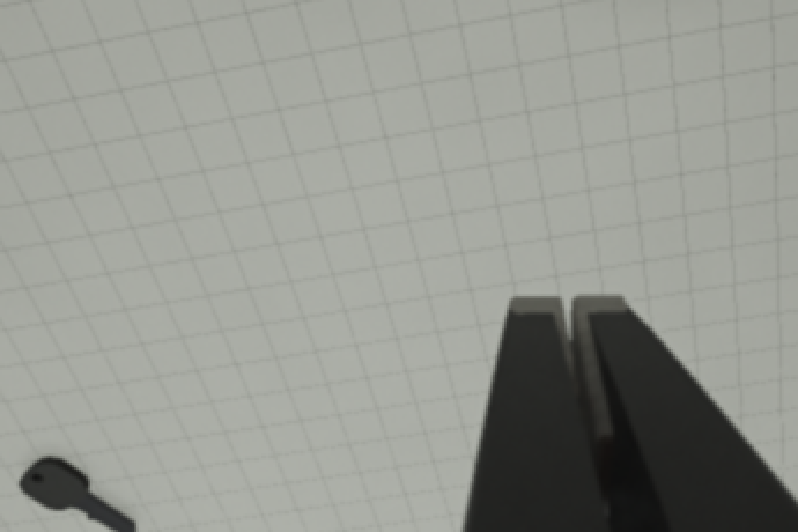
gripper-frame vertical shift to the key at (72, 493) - Down by 124 mm.
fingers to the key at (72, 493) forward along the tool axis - 92 mm.
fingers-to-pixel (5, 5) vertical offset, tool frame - Up by 29 mm.
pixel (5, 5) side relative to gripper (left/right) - Left.
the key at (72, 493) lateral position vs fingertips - Left by 144 mm.
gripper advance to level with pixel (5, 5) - 95 mm.
